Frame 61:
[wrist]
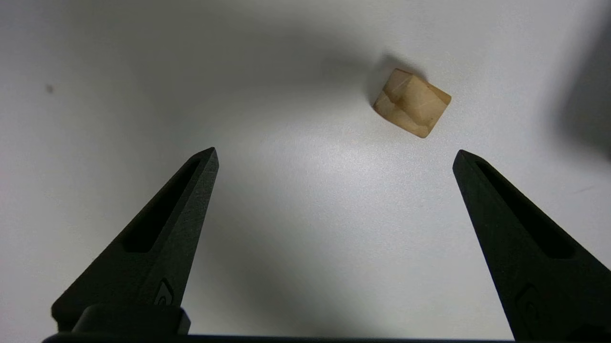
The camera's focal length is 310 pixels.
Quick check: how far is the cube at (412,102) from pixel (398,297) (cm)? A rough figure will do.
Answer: 17 centimetres
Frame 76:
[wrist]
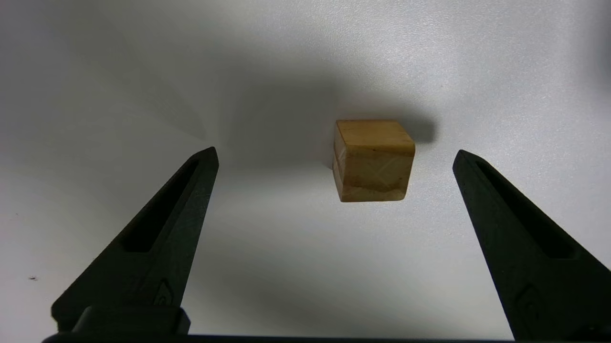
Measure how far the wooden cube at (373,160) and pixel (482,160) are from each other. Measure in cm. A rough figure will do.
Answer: 4 centimetres
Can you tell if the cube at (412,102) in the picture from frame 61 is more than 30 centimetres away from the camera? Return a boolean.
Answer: False
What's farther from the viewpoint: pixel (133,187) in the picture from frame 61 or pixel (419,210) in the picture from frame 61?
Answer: Pixel (419,210) in the picture from frame 61
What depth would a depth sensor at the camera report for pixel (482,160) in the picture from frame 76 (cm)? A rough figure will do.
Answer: 11 centimetres
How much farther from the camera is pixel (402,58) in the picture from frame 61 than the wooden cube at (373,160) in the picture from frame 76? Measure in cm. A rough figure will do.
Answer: 6 centimetres
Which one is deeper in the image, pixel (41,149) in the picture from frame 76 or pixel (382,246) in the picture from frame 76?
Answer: Pixel (382,246) in the picture from frame 76
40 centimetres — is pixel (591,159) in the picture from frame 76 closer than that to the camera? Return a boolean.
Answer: True
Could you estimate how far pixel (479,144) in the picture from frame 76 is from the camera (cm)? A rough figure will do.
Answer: 15 centimetres
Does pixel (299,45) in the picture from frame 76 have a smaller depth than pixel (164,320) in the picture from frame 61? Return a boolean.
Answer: False
